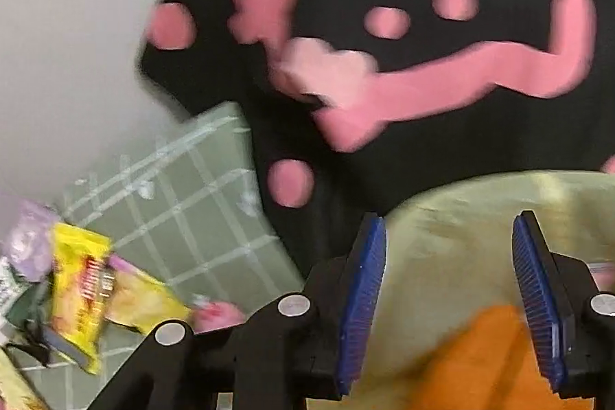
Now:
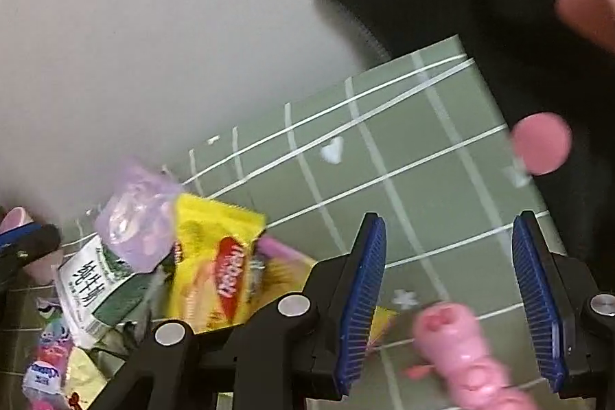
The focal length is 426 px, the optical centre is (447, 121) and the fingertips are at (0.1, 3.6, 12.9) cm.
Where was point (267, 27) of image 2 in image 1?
[106, 97]
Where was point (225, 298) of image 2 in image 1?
[87, 300]
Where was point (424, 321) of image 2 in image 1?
[204, 315]
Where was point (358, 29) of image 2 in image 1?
[168, 97]
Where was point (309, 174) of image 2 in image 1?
[135, 207]
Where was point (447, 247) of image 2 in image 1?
[220, 262]
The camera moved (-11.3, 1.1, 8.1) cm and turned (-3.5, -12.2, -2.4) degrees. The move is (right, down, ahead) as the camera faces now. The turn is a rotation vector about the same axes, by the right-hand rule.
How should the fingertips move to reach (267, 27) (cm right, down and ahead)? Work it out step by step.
Match in image 1: (106, 97)
Lens distortion: too large to triangulate
Depth by eye ~ 26.7 cm
Right of the camera ~ -12.3 cm
Down from the camera ~ -6.4 cm
Offset = (right, down, depth) - fingertips = (-12.3, -6.4, 26.7) - (0.1, 3.6, 12.9) = (-12.4, -10.0, 13.8) cm
Between the fingers? no
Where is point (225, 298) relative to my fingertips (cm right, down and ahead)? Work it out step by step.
Match in image 1: (87, 300)
Lens distortion: too large to triangulate
Depth by eye ~ 23.0 cm
Right of the camera ~ -14.3 cm
Down from the camera ~ 11.4 cm
Offset = (right, down, depth) - fingertips = (-14.3, 11.4, 23.0) - (0.1, 3.6, 12.9) = (-14.4, 7.8, 10.1) cm
Between the fingers? no
